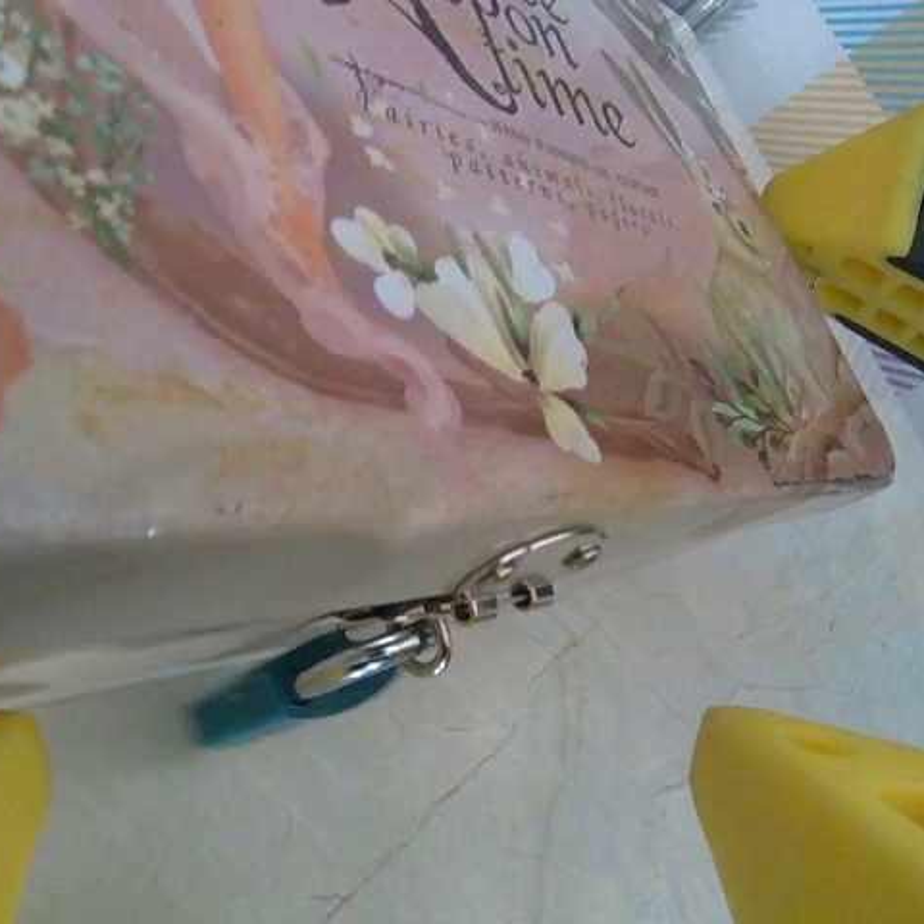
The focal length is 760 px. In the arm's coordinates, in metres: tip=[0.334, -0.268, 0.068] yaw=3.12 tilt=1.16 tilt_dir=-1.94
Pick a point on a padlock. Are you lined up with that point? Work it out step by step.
Padlock: pixel (268, 699)
Spot straight below the gripper: (187, 805)
Offset right in the picture ≈ 0.009 m
Offset up in the picture ≈ 0.017 m
Picture right, in the arm's axes = (cos(yaw), sin(yaw)) = (cos(3.12), sin(3.12)) = (-1.000, 0.022)
Picture up, in the arm's axes = (-sin(yaw), cos(yaw)) = (-0.022, -1.000)
Move = offset right * picture right + offset up * picture up = 0.009 * (-1.000, 0.022) + 0.017 * (-0.022, -1.000) = (-0.009, -0.017) m
Target = tip + move = (0.334, -0.268) + (-0.009, -0.017) = (0.325, -0.285) m
Length of the move = sqrt((-0.009)^2 + (-0.017)^2) = 0.019 m
Lined up (within 0.02 m)? 0.019 < 0.02, so yes
